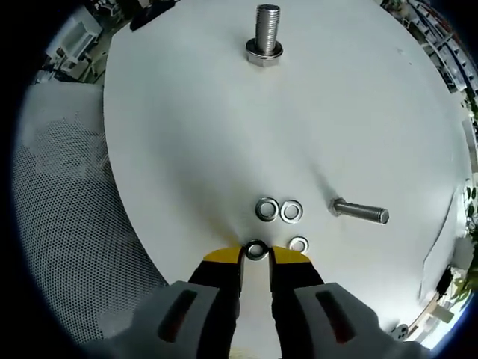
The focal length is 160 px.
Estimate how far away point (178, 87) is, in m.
0.131
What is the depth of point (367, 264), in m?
0.121
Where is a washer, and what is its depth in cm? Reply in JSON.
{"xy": [289, 203], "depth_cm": 12.4}
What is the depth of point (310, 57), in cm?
13.4
